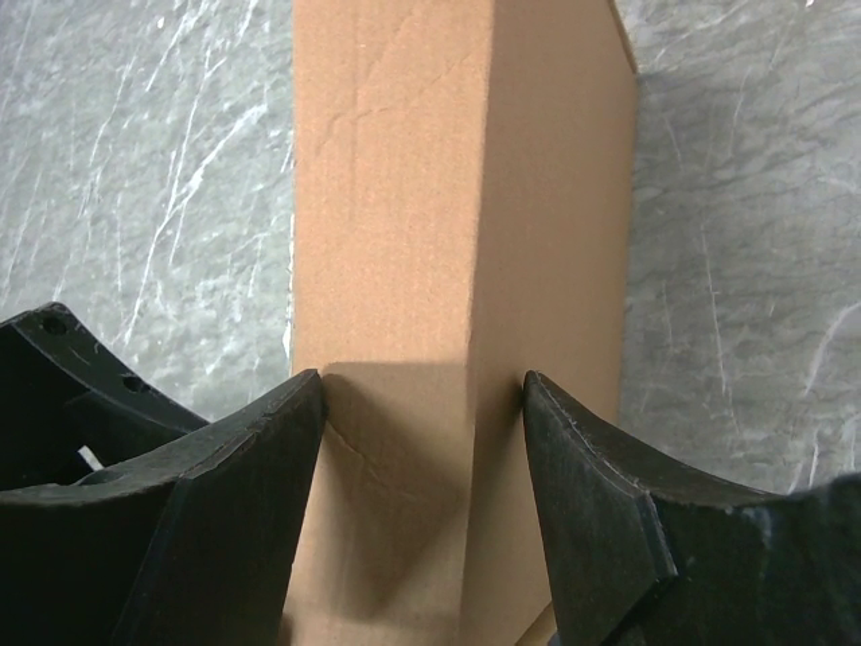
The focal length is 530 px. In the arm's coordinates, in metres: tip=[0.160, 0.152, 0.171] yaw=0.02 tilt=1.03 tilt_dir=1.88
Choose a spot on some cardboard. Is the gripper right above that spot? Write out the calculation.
Cardboard: at (464, 128)
Spot straight below the gripper: (421, 385)
Offset right in the image: about 0.021 m
Offset up in the image: about 0.065 m
Image right, in the arm's axes = (cos(yaw), sin(yaw)) = (cos(0.02), sin(0.02)) = (1.000, 0.020)
Image up, in the arm's axes = (-sin(yaw), cos(yaw)) = (-0.020, 1.000)
Move = offset right * image right + offset up * image up = 0.021 * (1.000, 0.020) + 0.065 * (-0.020, 1.000) = (0.020, 0.065) m
Target = tip + move = (0.160, 0.152) + (0.020, 0.065) = (0.180, 0.217) m
Length of the move = sqrt(0.020^2 + 0.065^2) = 0.068 m
Lined up (within 0.02 m)? 0.068 >= 0.02, so no
